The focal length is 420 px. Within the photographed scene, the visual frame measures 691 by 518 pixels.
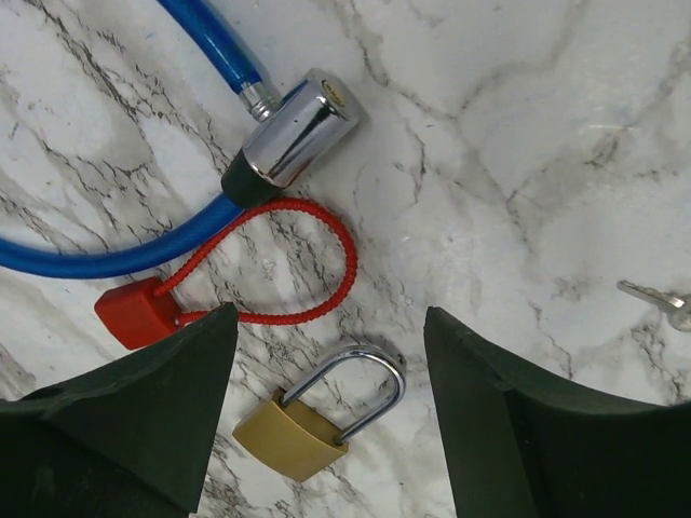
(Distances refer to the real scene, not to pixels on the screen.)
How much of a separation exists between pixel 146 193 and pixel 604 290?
216mm

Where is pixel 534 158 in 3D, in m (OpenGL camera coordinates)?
(0.074, 0.042, -0.166)

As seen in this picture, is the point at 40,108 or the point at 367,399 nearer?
the point at 40,108

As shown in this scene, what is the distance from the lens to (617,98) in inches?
5.97

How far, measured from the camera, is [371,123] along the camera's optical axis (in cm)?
16.9

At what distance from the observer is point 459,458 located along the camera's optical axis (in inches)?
4.08

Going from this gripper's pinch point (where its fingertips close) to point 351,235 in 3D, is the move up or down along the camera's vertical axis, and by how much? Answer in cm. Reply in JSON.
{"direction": "up", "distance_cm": 3.2}

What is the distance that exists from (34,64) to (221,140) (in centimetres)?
8.6

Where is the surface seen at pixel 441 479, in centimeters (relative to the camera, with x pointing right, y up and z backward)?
(5.9, -13.7, -26.7)

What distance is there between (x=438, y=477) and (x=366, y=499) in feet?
0.187

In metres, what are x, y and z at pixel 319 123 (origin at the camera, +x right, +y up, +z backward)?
(-0.010, 0.049, -0.147)

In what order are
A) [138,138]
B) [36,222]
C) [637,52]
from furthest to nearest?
[36,222] → [138,138] → [637,52]

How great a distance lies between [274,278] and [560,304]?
0.137 metres

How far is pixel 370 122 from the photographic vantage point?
0.169 m

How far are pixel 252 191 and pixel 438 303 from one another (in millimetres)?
102

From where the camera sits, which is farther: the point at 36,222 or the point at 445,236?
the point at 36,222

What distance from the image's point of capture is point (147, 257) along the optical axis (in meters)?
0.207

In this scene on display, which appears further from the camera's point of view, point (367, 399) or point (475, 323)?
point (367, 399)

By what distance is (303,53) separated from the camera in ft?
0.527

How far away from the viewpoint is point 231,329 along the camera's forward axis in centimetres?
14.1

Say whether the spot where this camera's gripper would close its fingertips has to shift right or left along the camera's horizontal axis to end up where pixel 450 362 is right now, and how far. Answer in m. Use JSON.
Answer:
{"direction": "right", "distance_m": 0.033}

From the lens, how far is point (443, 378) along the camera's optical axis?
0.119 m

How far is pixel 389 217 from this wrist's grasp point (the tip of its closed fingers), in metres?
0.060

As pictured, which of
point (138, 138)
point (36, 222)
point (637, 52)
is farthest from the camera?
point (36, 222)

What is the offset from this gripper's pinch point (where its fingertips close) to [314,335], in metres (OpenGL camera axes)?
(-0.012, -0.019, -0.077)

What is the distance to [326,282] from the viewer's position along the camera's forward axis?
0.686 feet

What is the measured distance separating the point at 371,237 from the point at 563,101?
9.2 cm
